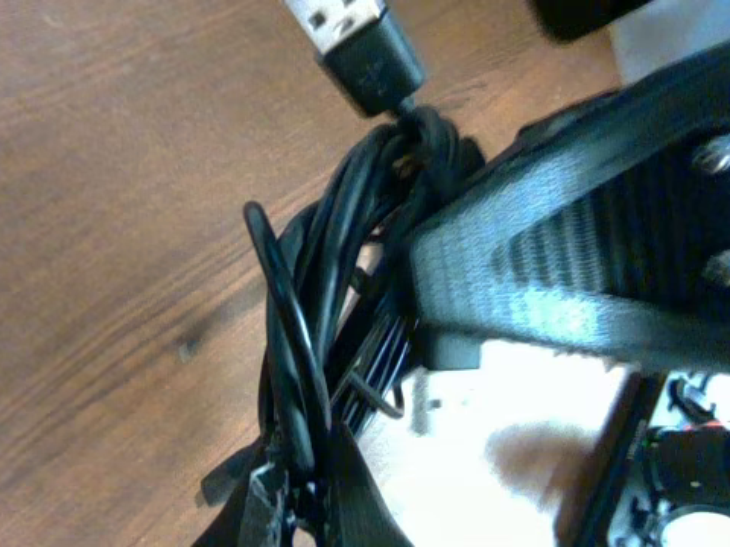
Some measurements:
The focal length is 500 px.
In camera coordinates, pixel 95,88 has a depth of 12.3 in.
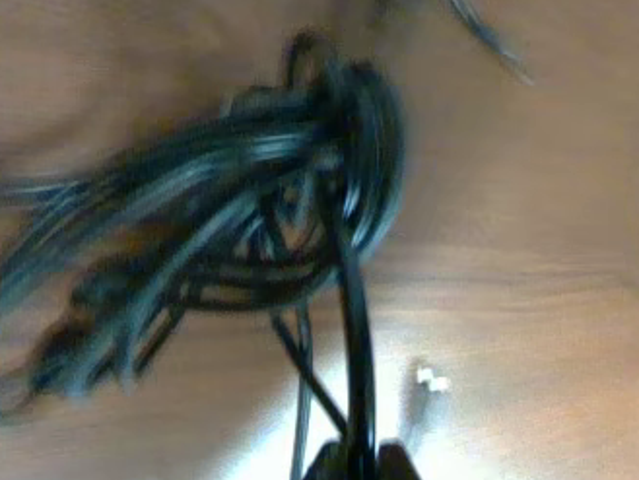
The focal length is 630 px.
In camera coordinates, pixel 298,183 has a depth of 8.2 in.
